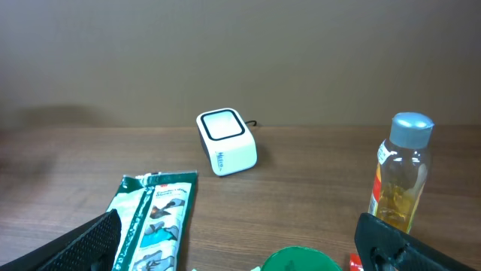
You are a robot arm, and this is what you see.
* **tool tip to the pale green packet (inches):** 13
